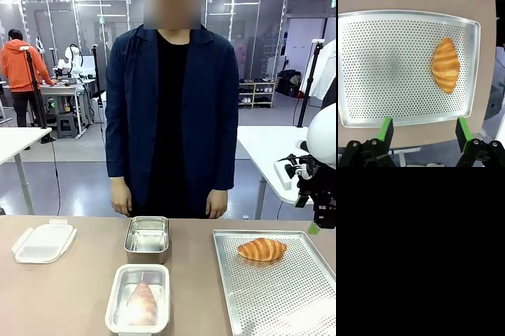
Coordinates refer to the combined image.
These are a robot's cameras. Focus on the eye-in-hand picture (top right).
Give me the depth of the bread at (446, 66). In inches, please. Digits only.
11.5

Figure out the length of the bread at (446, 66). In inches, please. Digits only.
5.7

Tell me the width of the bread at (446, 66) in the real world. In inches, please. Digits only.
2.7

